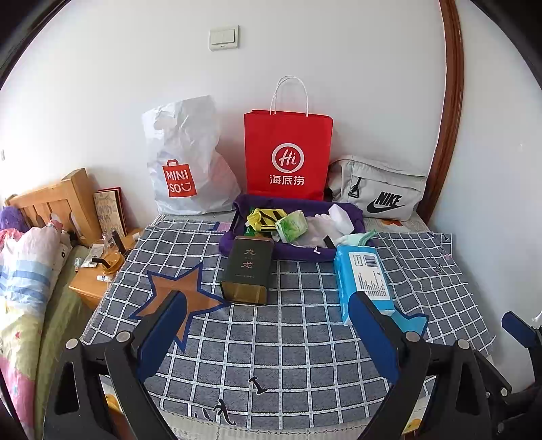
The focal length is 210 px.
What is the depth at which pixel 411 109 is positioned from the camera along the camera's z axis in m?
0.500

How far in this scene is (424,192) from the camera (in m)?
0.677

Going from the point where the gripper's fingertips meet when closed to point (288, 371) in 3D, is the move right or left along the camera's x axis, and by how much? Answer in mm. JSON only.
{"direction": "right", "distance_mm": 32}

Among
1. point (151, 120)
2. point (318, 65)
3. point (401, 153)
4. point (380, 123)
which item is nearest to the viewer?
point (151, 120)

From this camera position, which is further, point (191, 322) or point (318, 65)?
point (318, 65)

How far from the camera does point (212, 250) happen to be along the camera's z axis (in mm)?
466

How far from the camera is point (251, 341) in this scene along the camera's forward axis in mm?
305

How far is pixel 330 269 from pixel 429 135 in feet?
2.200

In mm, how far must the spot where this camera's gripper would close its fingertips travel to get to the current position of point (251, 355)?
220

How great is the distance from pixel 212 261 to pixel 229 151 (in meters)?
0.380

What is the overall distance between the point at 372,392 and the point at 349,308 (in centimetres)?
26.0

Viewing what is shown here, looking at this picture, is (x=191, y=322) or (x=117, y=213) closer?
(x=191, y=322)

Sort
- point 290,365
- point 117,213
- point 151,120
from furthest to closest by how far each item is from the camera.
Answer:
point 117,213 > point 151,120 > point 290,365

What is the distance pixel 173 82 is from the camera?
0.472 metres

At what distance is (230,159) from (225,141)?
6.6cm

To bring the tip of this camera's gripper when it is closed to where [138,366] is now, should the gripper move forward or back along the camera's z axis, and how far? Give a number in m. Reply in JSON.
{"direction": "back", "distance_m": 0.076}

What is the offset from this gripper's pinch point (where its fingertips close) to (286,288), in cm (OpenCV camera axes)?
(3.6, 7.0, 26.7)

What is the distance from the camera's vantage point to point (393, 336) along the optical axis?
67mm

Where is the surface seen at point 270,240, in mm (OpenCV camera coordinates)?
(5, 9, 414)

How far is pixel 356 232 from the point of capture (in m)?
0.515

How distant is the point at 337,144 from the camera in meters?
0.607

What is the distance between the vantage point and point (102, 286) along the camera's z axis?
54.4 cm

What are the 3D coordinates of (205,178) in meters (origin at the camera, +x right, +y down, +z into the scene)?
(-0.152, -0.139, 0.476)

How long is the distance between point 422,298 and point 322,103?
596 mm

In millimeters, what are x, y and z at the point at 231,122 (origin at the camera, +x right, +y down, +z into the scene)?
(-113, -350, 569)

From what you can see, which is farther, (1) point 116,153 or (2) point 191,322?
(1) point 116,153

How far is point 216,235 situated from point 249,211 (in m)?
0.126
